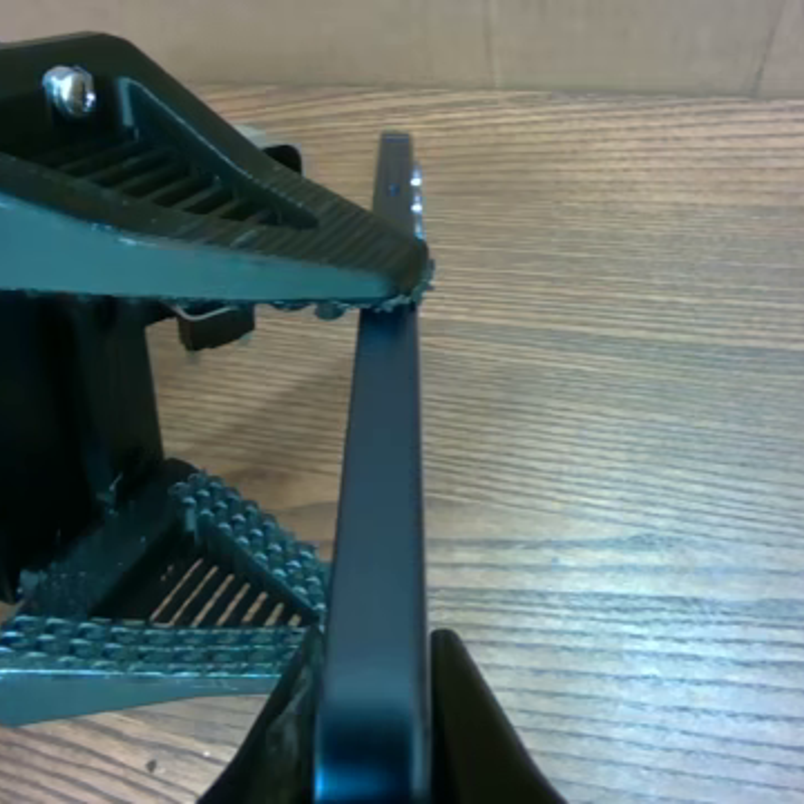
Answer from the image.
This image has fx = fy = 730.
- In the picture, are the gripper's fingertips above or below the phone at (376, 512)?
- below
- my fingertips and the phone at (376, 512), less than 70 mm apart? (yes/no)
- yes
